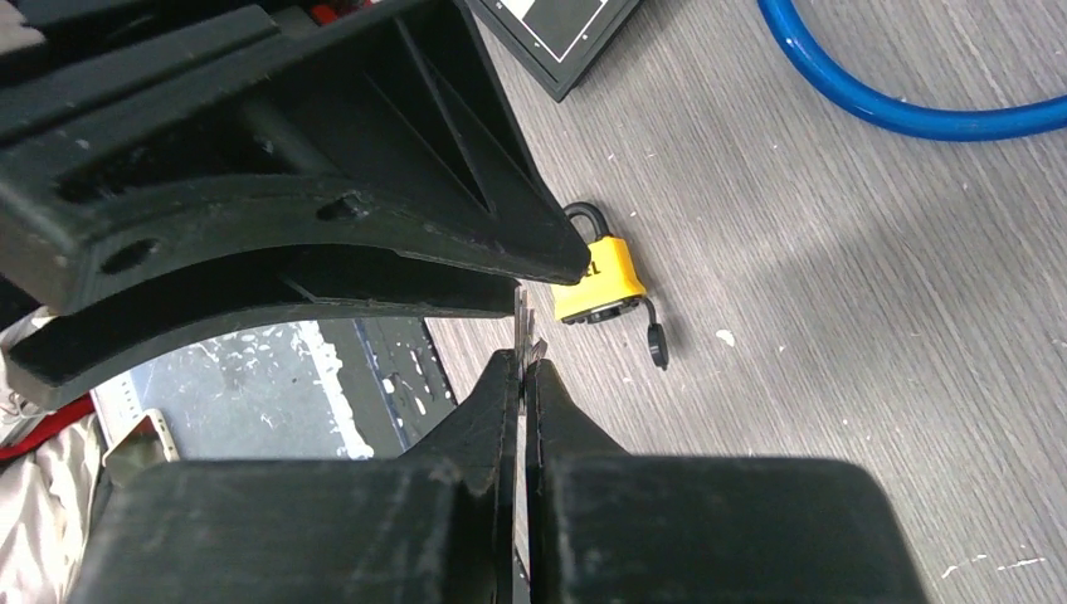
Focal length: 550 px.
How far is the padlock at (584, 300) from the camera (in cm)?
29.9
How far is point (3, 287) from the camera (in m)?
0.09
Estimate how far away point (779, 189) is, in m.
0.26
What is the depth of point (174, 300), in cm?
11.2
